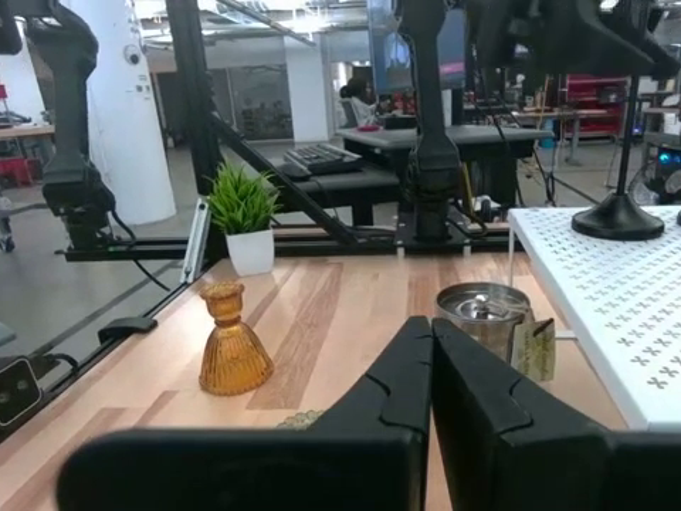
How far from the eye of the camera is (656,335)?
18.3 cm

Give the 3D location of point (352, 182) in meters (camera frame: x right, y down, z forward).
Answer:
(0.030, -0.164, 1.044)

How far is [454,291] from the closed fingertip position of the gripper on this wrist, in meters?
0.266

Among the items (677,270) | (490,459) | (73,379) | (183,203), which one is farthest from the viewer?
(183,203)

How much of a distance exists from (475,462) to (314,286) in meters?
0.594

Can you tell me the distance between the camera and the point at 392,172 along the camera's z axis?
1.035 m

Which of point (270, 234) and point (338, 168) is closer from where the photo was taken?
point (270, 234)

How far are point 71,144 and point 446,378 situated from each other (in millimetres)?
823

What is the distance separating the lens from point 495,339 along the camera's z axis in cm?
32.4

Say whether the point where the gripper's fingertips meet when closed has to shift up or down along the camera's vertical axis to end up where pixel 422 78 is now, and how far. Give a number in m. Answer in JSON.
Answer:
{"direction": "up", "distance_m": 0.279}

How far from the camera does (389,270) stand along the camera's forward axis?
2.289ft

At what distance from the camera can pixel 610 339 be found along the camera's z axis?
0.595 feet

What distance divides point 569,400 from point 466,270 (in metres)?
0.323

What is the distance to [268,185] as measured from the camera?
2.361 ft

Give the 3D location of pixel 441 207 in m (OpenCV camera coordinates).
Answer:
(0.166, -0.077, 0.740)

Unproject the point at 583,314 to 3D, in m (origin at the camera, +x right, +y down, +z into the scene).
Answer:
(0.115, 0.028, 0.206)

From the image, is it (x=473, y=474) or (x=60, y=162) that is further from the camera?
(x=60, y=162)

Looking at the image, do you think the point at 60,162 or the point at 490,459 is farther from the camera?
the point at 60,162

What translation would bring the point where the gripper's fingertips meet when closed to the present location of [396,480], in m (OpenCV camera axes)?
(-0.018, -0.002, -0.072)

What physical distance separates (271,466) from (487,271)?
2.183ft

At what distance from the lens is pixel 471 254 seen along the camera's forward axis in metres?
0.735

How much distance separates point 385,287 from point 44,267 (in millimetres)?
3186

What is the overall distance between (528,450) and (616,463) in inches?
0.62

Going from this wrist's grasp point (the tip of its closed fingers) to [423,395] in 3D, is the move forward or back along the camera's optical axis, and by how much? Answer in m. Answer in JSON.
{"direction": "back", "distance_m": 0.040}

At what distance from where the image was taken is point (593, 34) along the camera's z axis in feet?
0.981

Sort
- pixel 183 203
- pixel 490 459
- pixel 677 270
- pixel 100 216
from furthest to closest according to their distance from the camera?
pixel 183 203
pixel 100 216
pixel 677 270
pixel 490 459

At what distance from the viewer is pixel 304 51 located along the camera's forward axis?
3877 millimetres
